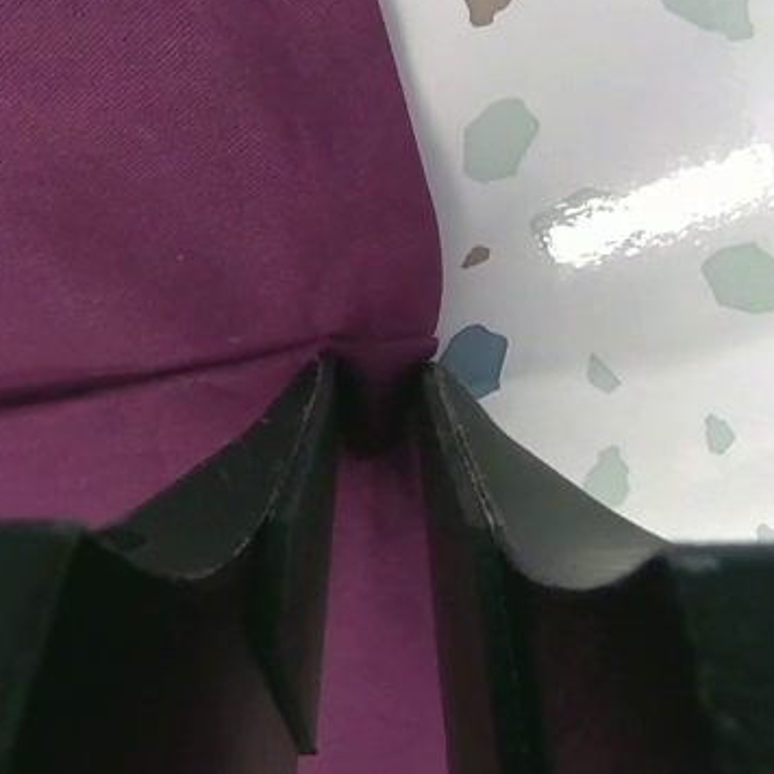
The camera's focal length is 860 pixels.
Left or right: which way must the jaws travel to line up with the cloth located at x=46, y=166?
The side of the gripper that the cloth located at x=46, y=166 is on is the left.
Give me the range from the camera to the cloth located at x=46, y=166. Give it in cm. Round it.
Looking through the camera, the cloth located at x=46, y=166 is about 14 cm away.
